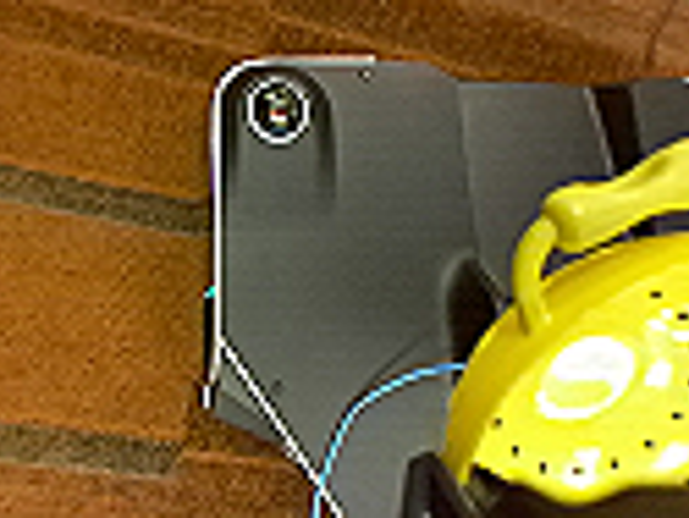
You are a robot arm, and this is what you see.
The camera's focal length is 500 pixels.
<question>Where along the depth axis is point x=316, y=294, counting from the camera (m)?</question>
<answer>0.434m</answer>
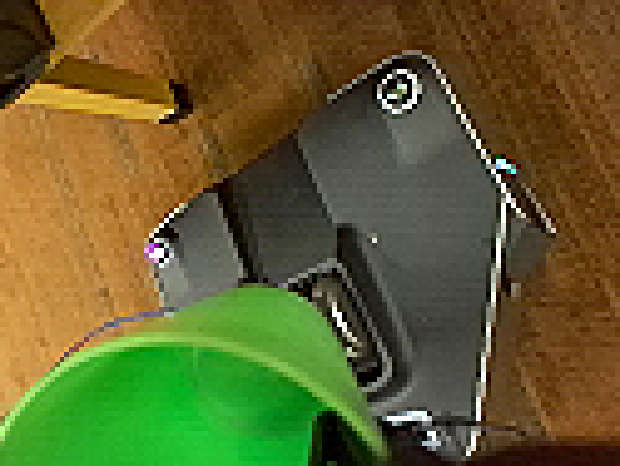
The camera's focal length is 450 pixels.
<question>Where along the depth axis is the bright green bowl at x=190, y=384, counting from the camera (m)?</question>
<answer>0.176m</answer>
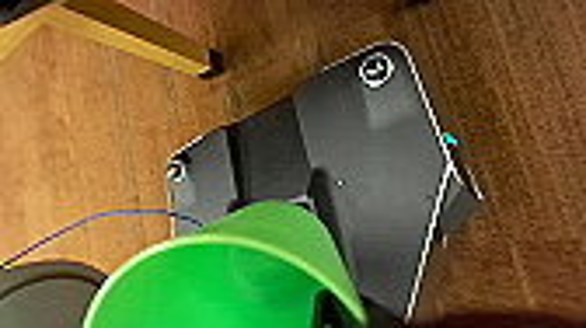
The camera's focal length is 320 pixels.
<question>Where along the depth axis is point x=266, y=225, counting from the camera (m)?</question>
<answer>0.148m</answer>
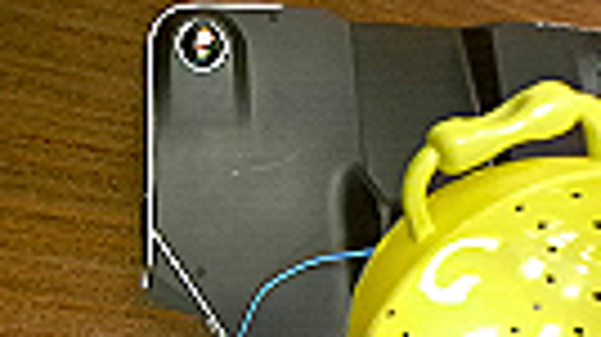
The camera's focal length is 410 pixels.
<question>Where along the depth axis is point x=172, y=172, counting from the camera (m)?</question>
<answer>0.416m</answer>
